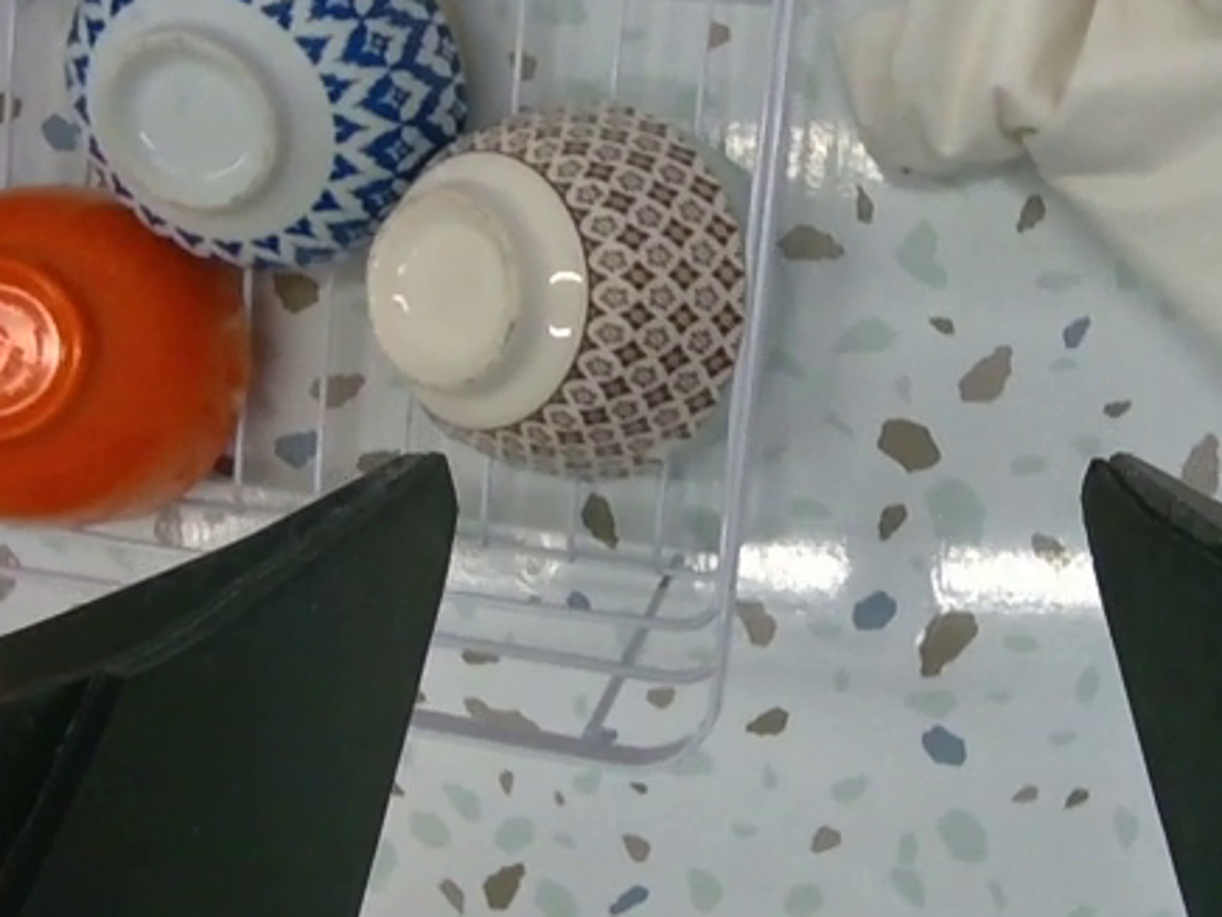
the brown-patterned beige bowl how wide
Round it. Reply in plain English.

That'd be about 10 centimeters.

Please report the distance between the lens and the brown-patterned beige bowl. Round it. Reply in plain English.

28 centimeters or so.

